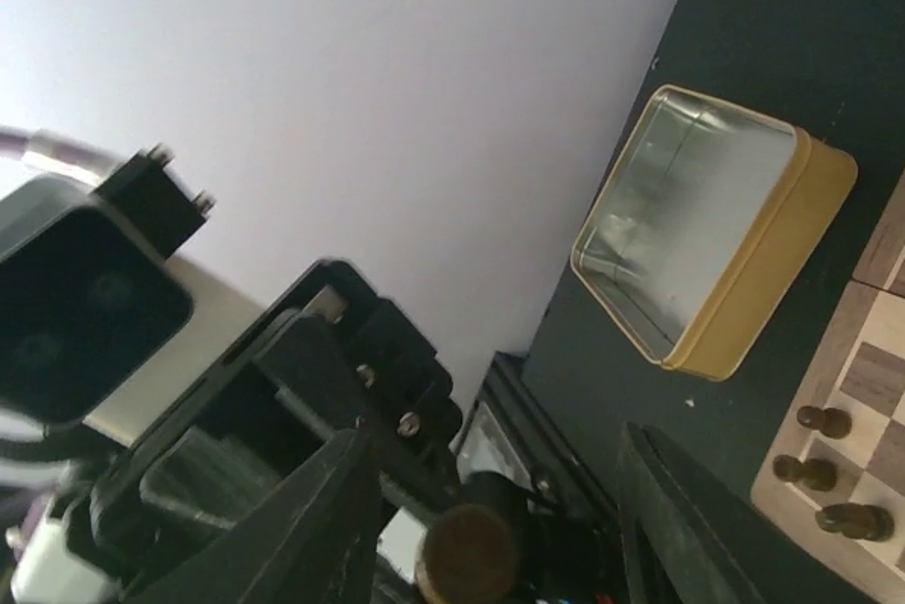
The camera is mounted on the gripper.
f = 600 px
**How far is it, along the gripper's heading, from the fingertips to the dark brown wooden pawn near (x=829, y=422)? A rough figure will do.**
Around 17 cm.

**The dark brown wooden pawn near (x=829, y=422) right of the gripper?**
Yes.

